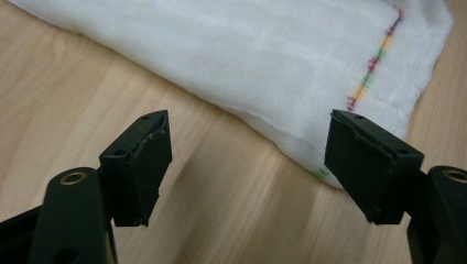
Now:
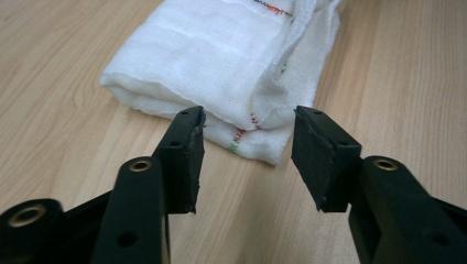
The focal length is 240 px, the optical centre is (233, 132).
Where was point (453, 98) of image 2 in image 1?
out of view
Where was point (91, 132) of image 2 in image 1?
[73, 94]
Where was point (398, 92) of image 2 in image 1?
[463, 101]
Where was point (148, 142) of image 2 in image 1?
hidden
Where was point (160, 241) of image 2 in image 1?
on the gripper
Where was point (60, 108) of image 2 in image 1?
[31, 54]
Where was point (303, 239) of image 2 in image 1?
out of view
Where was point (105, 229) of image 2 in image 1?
on the gripper
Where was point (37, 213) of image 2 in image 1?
on the gripper
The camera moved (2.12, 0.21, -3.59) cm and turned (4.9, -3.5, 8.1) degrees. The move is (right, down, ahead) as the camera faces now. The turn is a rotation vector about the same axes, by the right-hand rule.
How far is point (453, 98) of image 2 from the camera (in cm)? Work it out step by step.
In image 1: out of view, so can't triangulate
Estimated depth ~ 15.9 cm
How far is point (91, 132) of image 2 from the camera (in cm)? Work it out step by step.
In image 1: (73, 94)
Lens distortion: small
Without the rotation = (73, 94) rotated by (-4.9, 3.5, -8.1) degrees = (92, 137)
Shift in y = 137 - 132 = 5 px, too small to triangulate
Estimated depth ~ 16.7 cm
